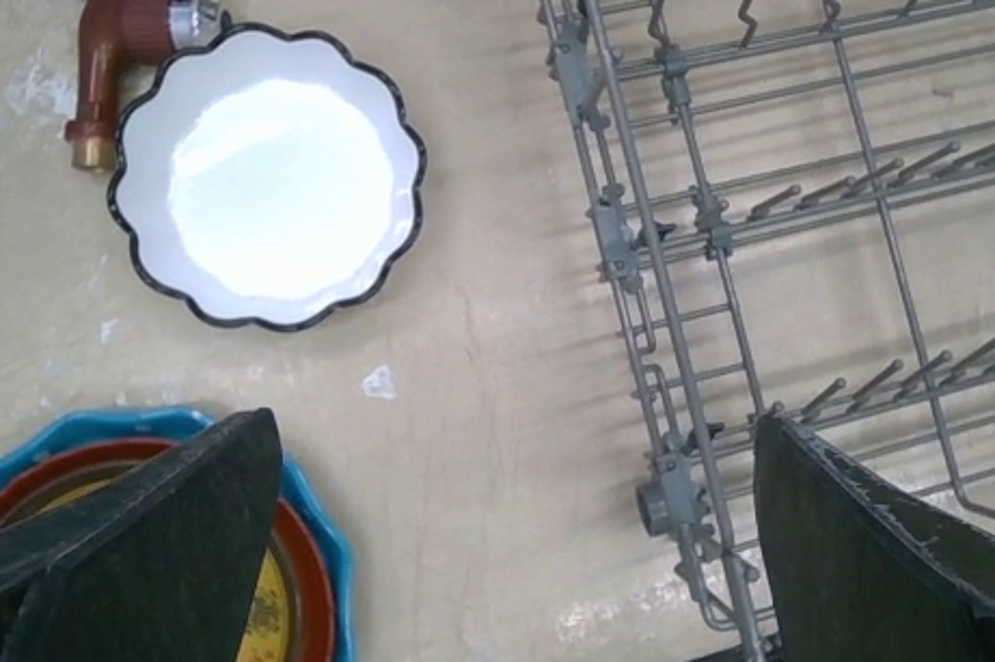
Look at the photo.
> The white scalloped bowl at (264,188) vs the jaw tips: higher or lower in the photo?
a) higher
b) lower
a
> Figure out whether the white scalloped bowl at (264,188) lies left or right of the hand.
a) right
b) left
b
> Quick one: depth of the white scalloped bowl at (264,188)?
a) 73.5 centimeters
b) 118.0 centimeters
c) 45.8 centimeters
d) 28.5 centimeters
c
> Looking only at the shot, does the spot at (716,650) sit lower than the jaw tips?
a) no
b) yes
b
